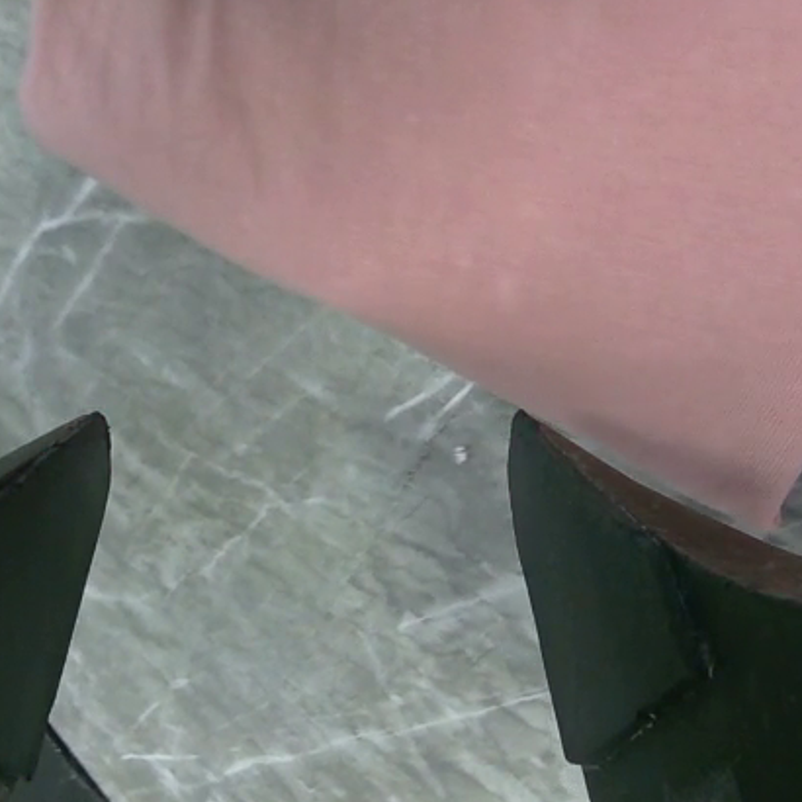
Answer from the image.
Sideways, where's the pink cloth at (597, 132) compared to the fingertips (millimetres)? right by 56 millimetres
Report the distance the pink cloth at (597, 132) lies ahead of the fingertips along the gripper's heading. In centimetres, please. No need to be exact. 4 centimetres
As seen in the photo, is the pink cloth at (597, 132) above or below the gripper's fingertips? above
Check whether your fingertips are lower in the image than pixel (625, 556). no
